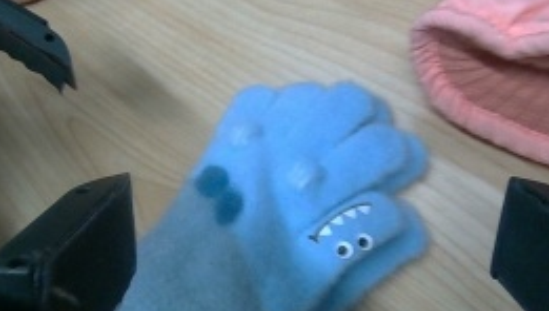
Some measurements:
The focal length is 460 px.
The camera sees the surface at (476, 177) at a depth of 16.8 centimetres.
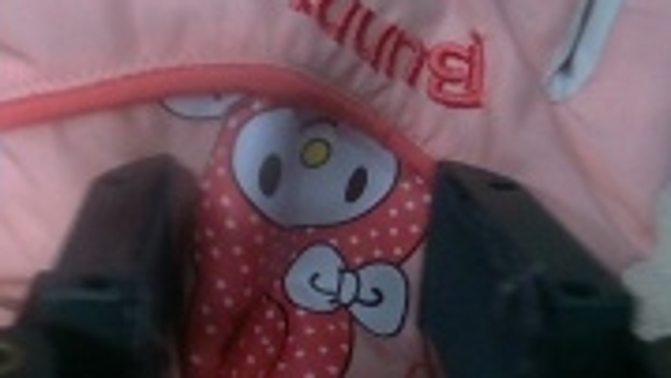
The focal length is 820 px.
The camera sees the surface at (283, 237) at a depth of 9.7 centimetres.
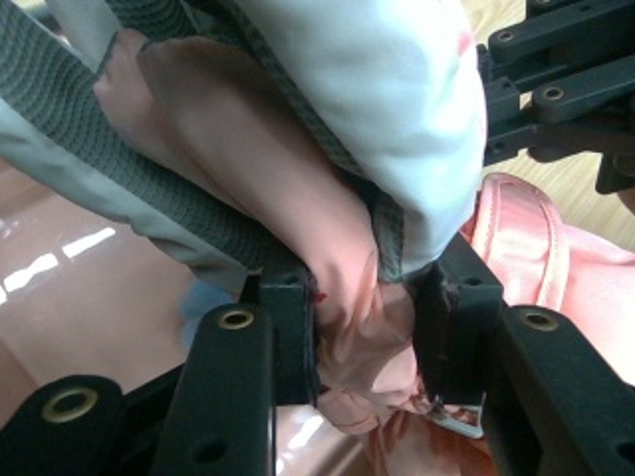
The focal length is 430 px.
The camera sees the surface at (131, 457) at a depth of 5.8 centimetres.
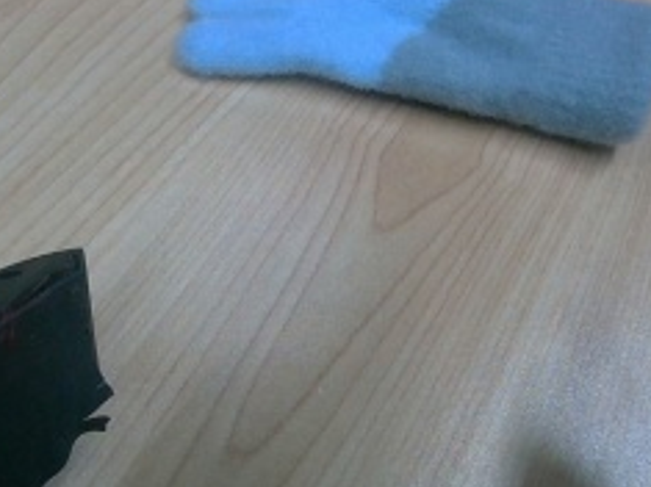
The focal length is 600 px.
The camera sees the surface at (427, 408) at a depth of 11.2 centimetres.
